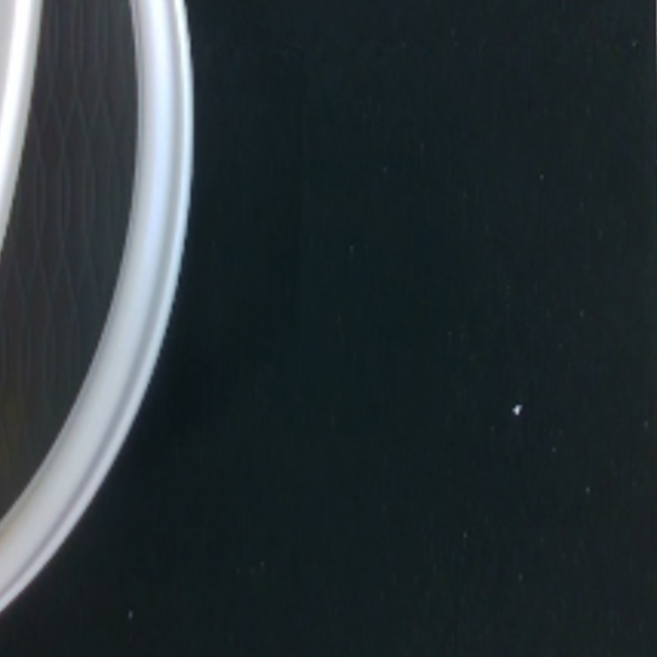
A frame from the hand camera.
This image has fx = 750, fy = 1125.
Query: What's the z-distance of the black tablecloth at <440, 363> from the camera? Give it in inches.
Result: The black tablecloth at <440, 363> sits about 11.1 in away.
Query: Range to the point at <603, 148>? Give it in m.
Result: The camera is 0.283 m from the point at <603, 148>.
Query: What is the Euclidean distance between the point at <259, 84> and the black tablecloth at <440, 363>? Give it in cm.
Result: approx 9.9 cm
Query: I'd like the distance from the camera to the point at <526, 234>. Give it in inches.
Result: 11.1 in, roughly.
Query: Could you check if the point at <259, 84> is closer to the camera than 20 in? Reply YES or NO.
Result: YES
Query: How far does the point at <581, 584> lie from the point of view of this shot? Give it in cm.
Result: Roughly 27.8 cm from the viewpoint.
